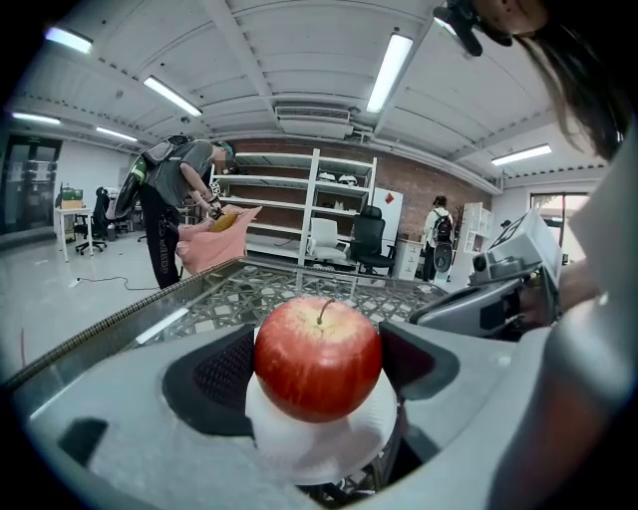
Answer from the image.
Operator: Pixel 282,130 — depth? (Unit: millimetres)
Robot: Estimated at 2747mm.
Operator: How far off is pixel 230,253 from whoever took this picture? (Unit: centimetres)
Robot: Close to 124.3cm.
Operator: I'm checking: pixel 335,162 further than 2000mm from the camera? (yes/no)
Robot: yes
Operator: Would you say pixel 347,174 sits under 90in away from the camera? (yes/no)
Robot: no
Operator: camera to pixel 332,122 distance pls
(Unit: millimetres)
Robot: Close to 2252mm.
